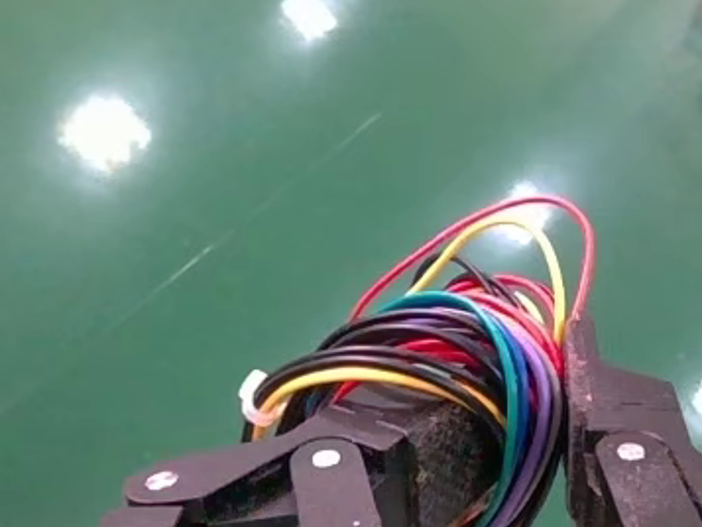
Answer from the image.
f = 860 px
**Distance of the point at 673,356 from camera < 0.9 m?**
No.

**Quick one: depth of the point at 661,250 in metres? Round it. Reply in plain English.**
About 2.3 m from the camera.

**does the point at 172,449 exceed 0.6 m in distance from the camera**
Yes.

